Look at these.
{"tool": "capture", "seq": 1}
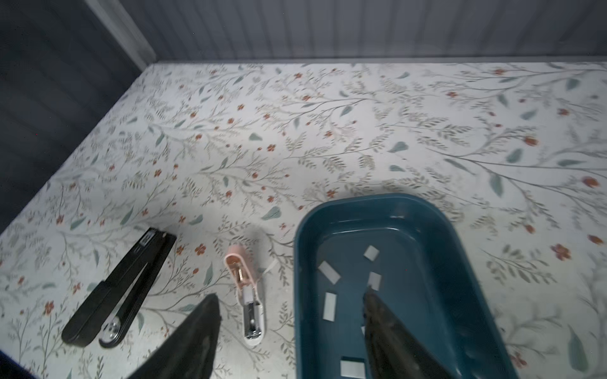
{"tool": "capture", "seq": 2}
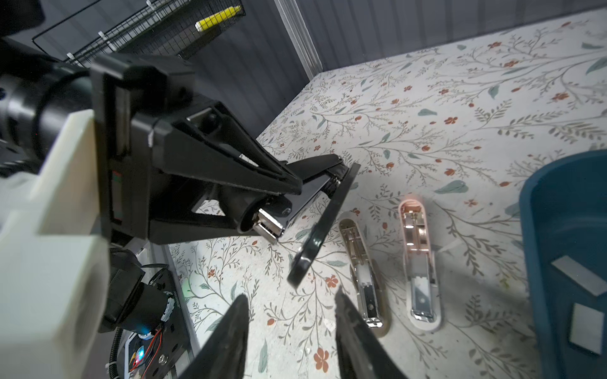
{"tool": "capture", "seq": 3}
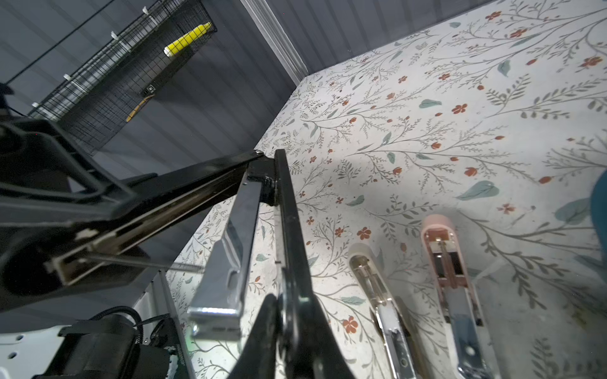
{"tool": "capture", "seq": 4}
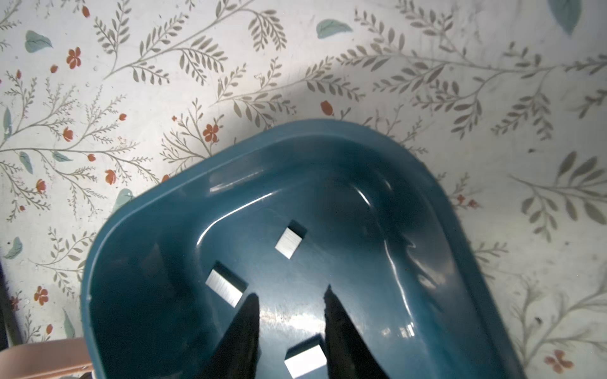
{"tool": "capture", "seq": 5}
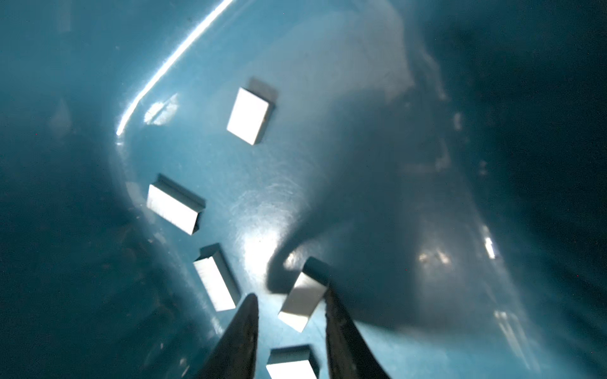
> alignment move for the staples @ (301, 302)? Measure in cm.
right 0.5 cm and up 0.2 cm
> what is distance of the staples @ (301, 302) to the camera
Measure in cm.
9.4 cm
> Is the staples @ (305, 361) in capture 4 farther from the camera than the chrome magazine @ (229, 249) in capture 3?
yes
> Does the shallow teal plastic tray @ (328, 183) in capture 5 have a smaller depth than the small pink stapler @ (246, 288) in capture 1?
yes
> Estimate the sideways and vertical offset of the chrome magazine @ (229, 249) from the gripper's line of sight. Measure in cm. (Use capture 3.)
left 2.4 cm and up 2.6 cm
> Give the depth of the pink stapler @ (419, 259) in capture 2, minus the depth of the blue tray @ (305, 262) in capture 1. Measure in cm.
-4.4 cm
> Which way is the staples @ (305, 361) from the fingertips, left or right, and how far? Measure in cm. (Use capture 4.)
right 1.0 cm
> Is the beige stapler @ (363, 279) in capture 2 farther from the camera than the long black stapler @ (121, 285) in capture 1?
no
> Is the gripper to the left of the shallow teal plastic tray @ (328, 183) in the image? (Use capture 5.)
yes
